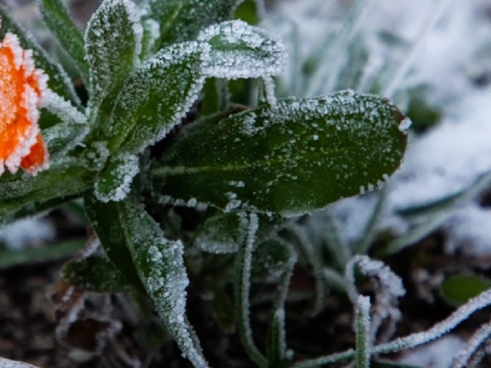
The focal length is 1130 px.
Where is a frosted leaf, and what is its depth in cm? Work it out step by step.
Position in the image: (284, 155)
Endpoints: (150, 178), (405, 136)
Span in the image = √((405 − 150)² + (178 − 136)²) = 258 px
True span ≈ 6.8 cm
Distance from the camera = focal length × true span ÷ span in the image = 1130 × 6.8 ÷ 258 = 29.8 cm
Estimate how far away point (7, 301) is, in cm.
40.4
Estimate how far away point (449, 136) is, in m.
0.422
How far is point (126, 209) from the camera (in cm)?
31.0
